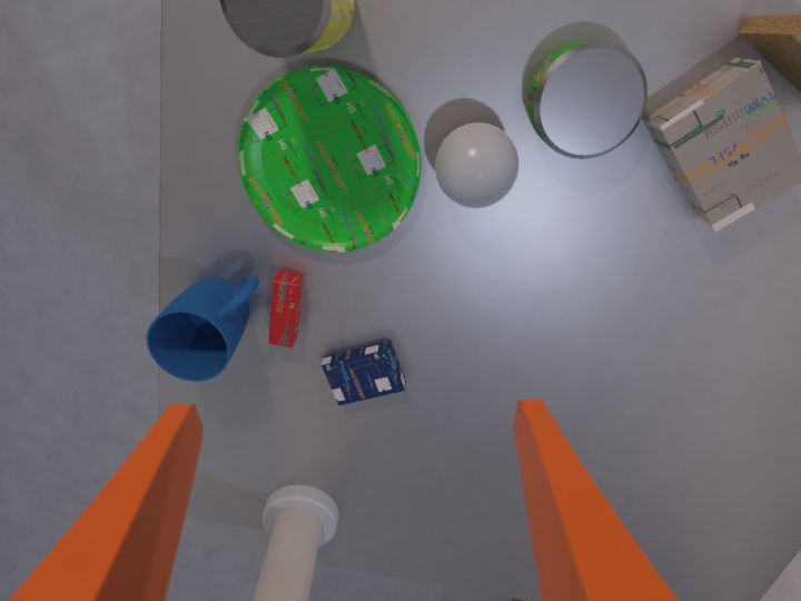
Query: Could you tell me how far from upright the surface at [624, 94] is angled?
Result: Around 90°.
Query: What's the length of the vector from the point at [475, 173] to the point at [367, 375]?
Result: Around 24.2 centimeters.
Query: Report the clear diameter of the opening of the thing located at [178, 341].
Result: Around 6.9 centimeters.
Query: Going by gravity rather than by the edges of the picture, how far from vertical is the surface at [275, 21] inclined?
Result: Around 90°.
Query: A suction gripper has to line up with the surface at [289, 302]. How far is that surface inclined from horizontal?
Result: Around 2°.
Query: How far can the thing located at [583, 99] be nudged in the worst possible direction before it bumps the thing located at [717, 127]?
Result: Around 1.3 centimeters.
